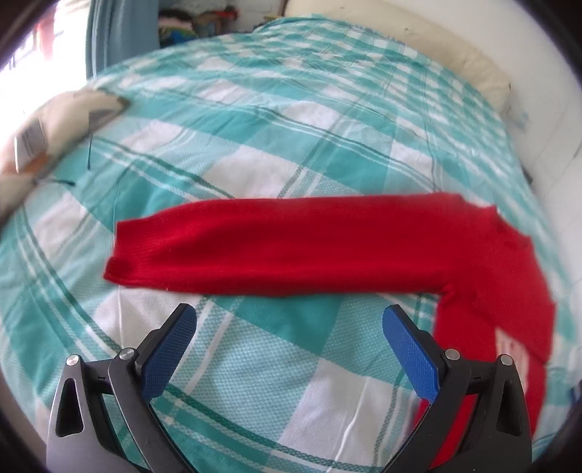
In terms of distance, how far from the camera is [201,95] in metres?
0.317

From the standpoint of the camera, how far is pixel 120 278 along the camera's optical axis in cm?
14.4

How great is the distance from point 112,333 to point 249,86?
0.435 m

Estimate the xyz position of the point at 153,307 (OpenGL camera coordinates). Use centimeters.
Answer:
(-10.0, -4.9, -14.0)

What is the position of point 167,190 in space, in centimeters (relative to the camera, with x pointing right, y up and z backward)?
(-12.1, 5.2, -19.8)

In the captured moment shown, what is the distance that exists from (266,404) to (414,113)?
66.3 centimetres

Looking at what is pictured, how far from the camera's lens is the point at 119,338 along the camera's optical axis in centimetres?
11.8

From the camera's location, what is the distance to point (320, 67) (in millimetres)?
545

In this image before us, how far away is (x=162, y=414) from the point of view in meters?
0.098

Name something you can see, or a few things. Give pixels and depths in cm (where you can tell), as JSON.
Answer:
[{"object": "teal-and-white checked bed cover", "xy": [262, 120], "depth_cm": 28.0}, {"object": "cushion", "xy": [44, 135]}, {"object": "small red sweater", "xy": [484, 269]}]

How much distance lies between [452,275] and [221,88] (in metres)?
0.462

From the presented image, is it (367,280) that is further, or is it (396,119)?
(396,119)

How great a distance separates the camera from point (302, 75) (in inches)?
17.44

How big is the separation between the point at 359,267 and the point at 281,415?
0.424ft

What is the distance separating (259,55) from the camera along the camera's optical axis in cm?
52.8

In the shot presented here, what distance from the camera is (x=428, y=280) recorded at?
181 millimetres

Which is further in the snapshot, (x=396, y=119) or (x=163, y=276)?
(x=396, y=119)

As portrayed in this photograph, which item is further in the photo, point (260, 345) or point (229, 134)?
point (229, 134)
